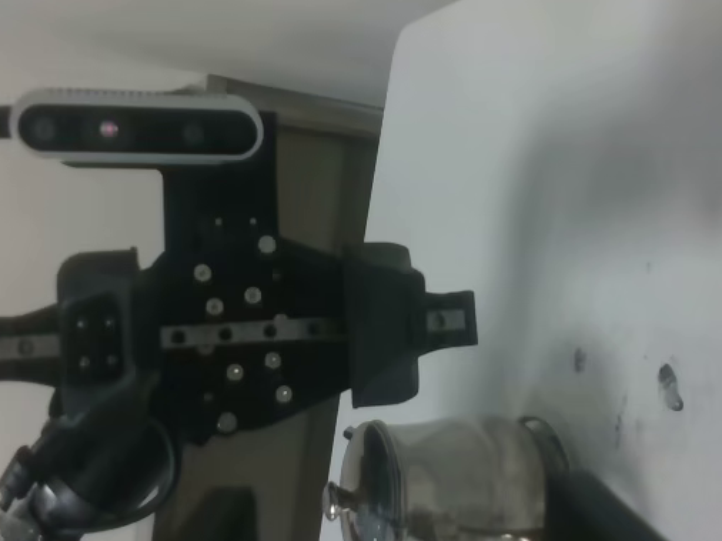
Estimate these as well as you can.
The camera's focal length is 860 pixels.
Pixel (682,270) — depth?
approx. 359 millimetres
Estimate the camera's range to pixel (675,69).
approx. 386 millimetres
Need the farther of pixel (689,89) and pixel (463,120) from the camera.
pixel (463,120)
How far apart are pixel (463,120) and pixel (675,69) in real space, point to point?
approx. 250 millimetres
